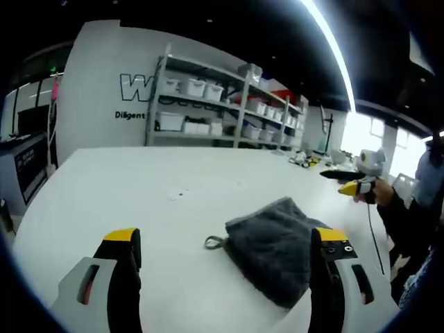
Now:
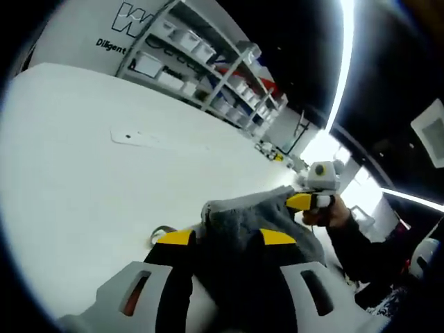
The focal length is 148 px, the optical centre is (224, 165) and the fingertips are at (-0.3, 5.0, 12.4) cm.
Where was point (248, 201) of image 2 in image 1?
[257, 209]
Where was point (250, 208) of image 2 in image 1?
[256, 216]
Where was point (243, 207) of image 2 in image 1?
[252, 216]
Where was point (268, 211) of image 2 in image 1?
[270, 214]
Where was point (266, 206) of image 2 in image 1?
[268, 212]
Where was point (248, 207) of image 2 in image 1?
[255, 216]
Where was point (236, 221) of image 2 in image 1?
[246, 227]
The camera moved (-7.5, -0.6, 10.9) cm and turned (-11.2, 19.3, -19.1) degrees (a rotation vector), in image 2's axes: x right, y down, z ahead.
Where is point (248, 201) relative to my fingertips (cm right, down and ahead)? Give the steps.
Same point in image 1: (257, 209)
Lens distortion: small
Corrected for the turn = (257, 209) rotated by (11.2, -19.3, 19.1) degrees = (196, 179)
Disparity in x = 196 - 248 = -52 px
Pixels from centre = 196 - 224 = -28 px
Depth = (focal length × move right - pixels from centre × move ahead) / disparity = (148 × (-7.5) - (-28) × 10.9) / (-52) = (-1110 - (-305.2)) / (-52) = -804.8 / (-52) = 15.5 cm
Right of the camera = (x - centre x) × depth / focal length = (248 - 224) × 15.5 / 148 = 2.5 cm
Down from the camera = (y - centre y) × depth / focal length = (201 - 165) × 15.5 / 148 = 3.8 cm
From the fingertips = (right, down, depth) - fingertips = (2.5, 3.8, 15.5) - (-0.3, 5.0, 12.4) = (2.8, -1.2, 3.1) cm
Would the fingertips close on that exact spot? no
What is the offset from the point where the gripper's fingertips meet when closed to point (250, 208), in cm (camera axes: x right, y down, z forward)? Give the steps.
Same point in image 1: (256, 216)
Lens distortion: small
Corrected for the turn = (256, 216) rotated by (11.2, -19.3, 19.1) degrees = (193, 185)
Disparity in x = 193 - 250 = -57 px
Pixels from centre = 193 - 224 = -31 px
Depth = (focal length × move right - pixels from centre × move ahead) / disparity = (148 × (-7.5) - (-31) × 10.9) / (-57) = (-1110 - (-337.9)) / (-57) = -772.1 / (-57) = 13.5 cm
Right of the camera ≈ 2.5 cm
Down from the camera ≈ 4.1 cm
From the fingertips = (right, down, depth) - fingertips = (2.5, 4.1, 13.5) - (-0.3, 5.0, 12.4) = (2.8, -0.9, 1.1) cm
Would the fingertips close on that exact spot? maybe
